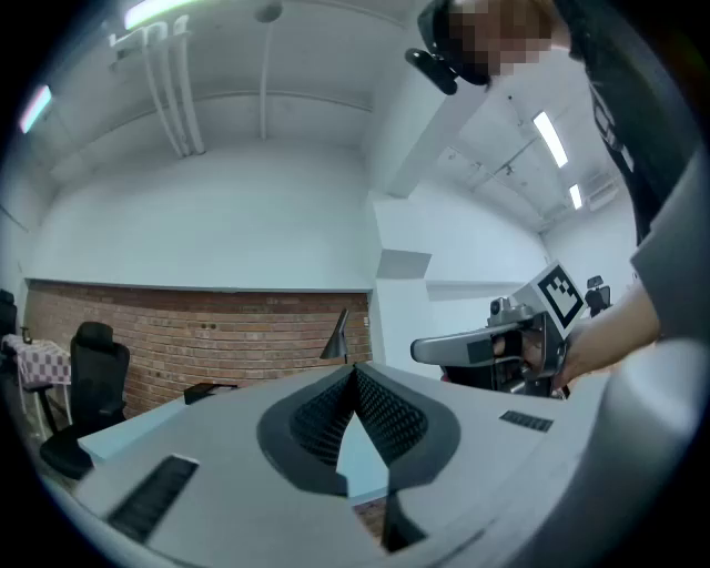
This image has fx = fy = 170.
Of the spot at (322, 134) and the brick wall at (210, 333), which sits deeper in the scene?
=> The spot at (322, 134)
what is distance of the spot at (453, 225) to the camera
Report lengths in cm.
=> Approx. 168.2 cm
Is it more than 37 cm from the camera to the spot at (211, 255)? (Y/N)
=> Y
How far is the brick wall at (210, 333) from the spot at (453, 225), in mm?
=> Approx. 2384 mm
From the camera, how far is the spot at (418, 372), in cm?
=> Approx. 96.6 cm
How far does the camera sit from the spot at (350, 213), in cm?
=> Approx. 128.0 cm
